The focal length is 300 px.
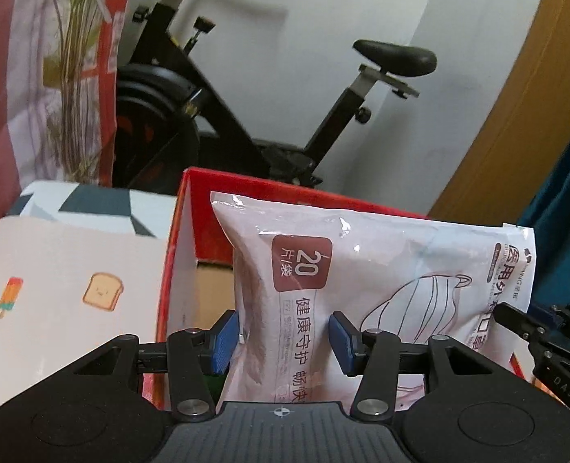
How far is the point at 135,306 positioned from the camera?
0.911ft

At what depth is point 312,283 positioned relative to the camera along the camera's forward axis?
142 mm

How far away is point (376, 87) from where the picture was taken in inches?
42.09

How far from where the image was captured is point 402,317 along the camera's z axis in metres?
0.165

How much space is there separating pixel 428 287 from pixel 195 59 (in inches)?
41.77

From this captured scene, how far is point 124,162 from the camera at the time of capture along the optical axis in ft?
2.673

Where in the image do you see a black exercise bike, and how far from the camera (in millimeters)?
(212, 104), 786 millimeters

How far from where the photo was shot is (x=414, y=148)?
2.961 ft

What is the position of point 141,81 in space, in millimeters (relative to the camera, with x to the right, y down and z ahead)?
(-382, -404, 677)

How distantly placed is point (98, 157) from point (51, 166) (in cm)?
18.7

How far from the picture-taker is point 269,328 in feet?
0.454

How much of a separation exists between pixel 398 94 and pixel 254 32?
0.525m

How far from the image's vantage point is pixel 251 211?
13.5cm

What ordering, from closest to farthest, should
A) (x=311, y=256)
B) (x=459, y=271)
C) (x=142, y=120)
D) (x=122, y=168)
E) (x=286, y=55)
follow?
(x=311, y=256) < (x=459, y=271) < (x=142, y=120) < (x=122, y=168) < (x=286, y=55)

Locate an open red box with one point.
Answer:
(185,215)

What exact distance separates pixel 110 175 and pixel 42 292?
0.574 metres

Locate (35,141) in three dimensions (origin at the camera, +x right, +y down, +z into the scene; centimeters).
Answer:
(-38.5, -14.4, 33.6)

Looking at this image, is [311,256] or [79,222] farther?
[79,222]

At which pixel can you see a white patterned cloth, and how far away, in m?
(64,288), 0.257 m

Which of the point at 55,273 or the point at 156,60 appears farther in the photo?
the point at 156,60
